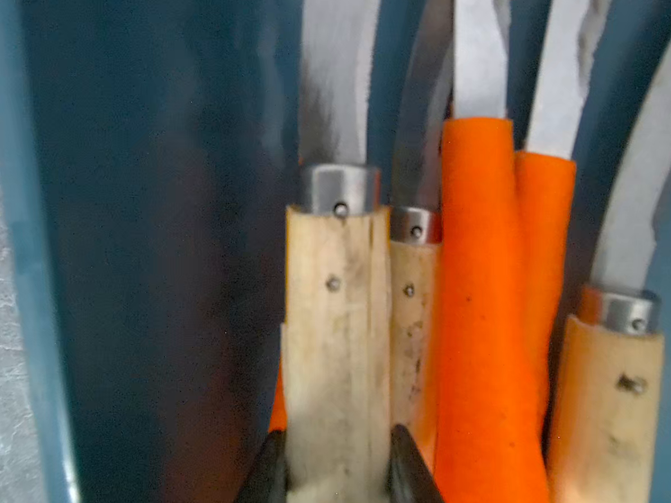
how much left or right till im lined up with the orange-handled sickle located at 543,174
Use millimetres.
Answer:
Right 50 millimeters
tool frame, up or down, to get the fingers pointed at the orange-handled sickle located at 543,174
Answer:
Up
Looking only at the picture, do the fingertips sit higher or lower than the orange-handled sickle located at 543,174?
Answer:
Lower
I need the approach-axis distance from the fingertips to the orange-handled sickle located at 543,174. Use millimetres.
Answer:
26 millimeters
